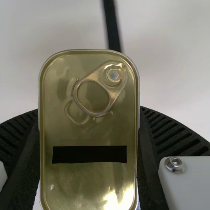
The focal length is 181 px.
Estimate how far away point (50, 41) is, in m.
0.24
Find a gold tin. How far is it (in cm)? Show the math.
Pixel: (60, 128)
Endpoints: (39, 129), (137, 129)
Apparent span = 137 - 39 = 98 px
Real span ≈ 5.2 cm
Distance = focal length * real span / apparent span = 181 * 5.2 / 98 = 9.6 cm
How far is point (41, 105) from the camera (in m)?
0.09
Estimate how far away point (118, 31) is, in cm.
23.9
